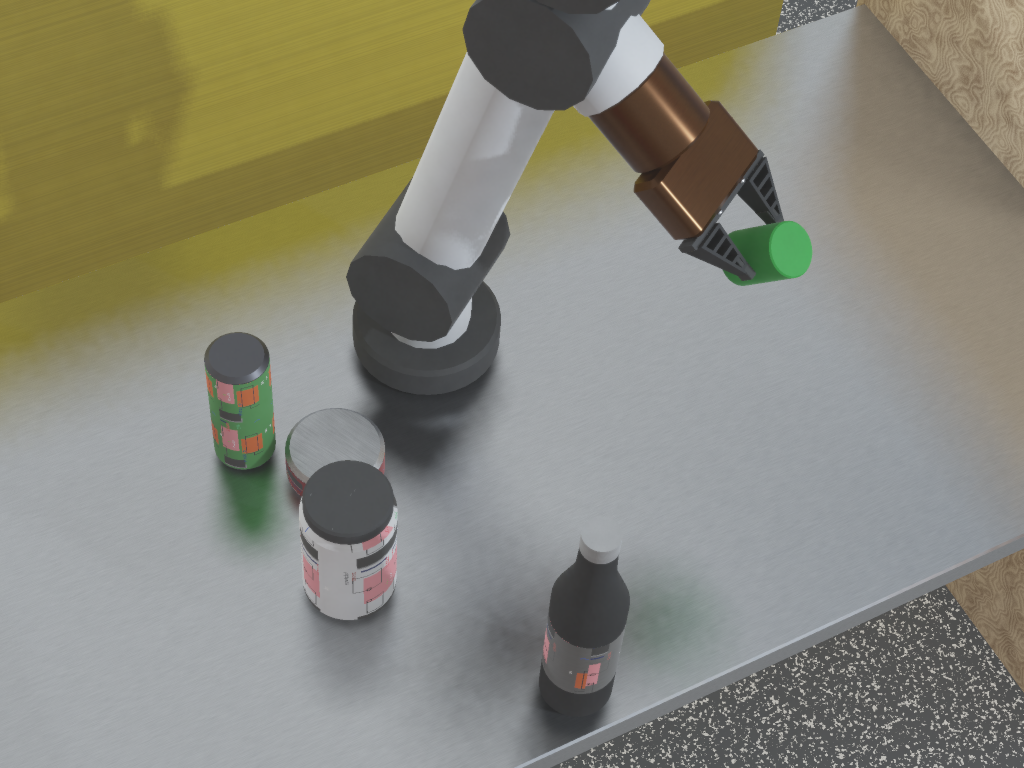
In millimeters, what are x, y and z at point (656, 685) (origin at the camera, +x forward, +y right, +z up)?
(1610, 117, -245)

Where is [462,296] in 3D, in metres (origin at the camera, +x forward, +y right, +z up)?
(1.673, -0.042, 0.074)

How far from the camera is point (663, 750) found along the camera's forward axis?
2239 millimetres

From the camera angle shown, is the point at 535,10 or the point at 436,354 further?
the point at 436,354

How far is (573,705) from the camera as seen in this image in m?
1.574

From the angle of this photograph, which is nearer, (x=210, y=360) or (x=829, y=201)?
(x=210, y=360)

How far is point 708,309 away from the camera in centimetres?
184.1

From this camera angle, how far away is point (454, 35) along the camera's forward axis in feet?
6.745

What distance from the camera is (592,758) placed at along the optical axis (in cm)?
222.8

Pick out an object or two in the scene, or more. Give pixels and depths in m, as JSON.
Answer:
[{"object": "can", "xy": [240, 400], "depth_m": 1.621}, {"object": "cylinder", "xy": [773, 252], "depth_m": 1.472}]

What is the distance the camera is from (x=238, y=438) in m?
1.666

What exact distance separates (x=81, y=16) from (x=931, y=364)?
2.740 feet

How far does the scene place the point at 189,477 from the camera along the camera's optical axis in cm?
170.2

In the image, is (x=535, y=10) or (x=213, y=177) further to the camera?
(x=213, y=177)

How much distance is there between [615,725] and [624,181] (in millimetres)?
579

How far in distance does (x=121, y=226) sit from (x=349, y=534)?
64.3 cm

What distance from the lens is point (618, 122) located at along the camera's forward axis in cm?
142.2

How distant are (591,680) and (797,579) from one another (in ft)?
0.768
